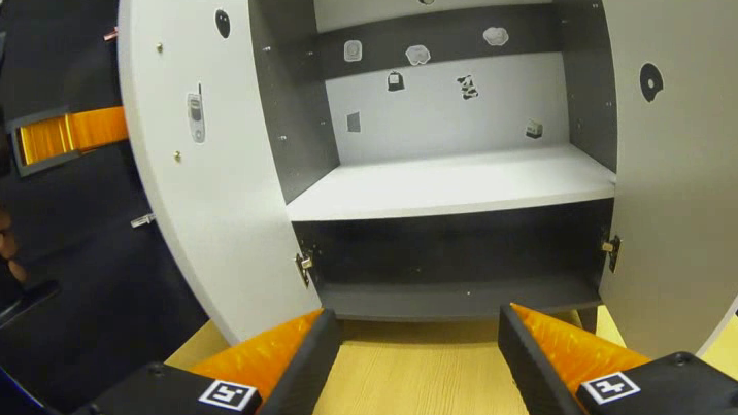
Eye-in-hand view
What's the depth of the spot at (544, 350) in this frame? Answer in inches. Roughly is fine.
Estimated at 4 in.
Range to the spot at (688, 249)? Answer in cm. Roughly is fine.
The spot at (688, 249) sits about 19 cm away.
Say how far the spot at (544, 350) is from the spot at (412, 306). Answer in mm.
approx 438 mm
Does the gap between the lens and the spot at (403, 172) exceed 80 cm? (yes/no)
no
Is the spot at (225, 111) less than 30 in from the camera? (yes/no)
yes
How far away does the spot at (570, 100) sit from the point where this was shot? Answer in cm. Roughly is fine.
Looks like 51 cm.
